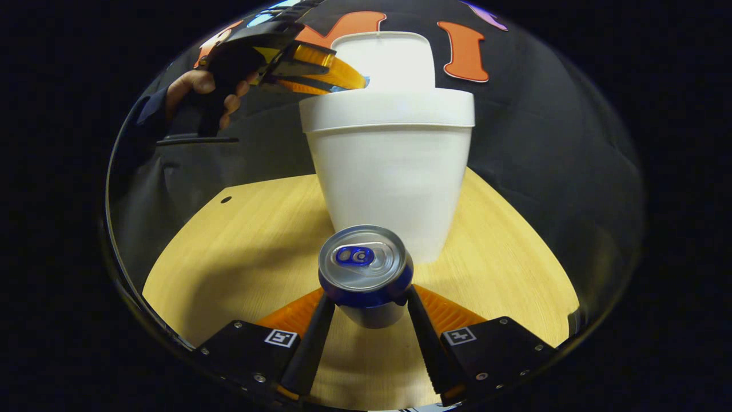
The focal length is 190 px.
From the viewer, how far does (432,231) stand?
23.1cm

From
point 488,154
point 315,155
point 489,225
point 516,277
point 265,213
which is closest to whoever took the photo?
point 315,155

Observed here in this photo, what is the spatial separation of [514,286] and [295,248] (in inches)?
15.90

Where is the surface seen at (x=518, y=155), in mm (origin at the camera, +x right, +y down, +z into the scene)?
(505, -214, 431)

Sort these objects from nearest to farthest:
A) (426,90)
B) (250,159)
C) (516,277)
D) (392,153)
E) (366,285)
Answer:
(366,285), (426,90), (392,153), (516,277), (250,159)

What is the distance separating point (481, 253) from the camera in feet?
0.896

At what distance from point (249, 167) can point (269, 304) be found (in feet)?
2.017

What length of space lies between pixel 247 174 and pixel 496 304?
883mm

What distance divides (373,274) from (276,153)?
0.633 meters

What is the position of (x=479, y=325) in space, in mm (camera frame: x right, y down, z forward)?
(55, 64, 61)

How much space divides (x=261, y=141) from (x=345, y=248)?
0.621 m

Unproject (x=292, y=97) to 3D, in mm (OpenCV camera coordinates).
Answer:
(-215, -375, 400)

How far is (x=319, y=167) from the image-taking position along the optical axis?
0.201 meters

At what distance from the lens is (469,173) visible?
53.9 cm

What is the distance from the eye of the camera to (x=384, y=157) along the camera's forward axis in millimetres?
171

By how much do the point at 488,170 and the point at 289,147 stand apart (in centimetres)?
71.5

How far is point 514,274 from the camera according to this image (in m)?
0.217

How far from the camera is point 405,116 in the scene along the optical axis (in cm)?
13.8

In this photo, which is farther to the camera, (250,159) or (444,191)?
(250,159)

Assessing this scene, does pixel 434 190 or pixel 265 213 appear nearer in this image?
pixel 434 190

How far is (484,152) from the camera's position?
526 millimetres

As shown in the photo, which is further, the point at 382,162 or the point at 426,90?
the point at 382,162

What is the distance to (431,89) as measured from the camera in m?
0.119
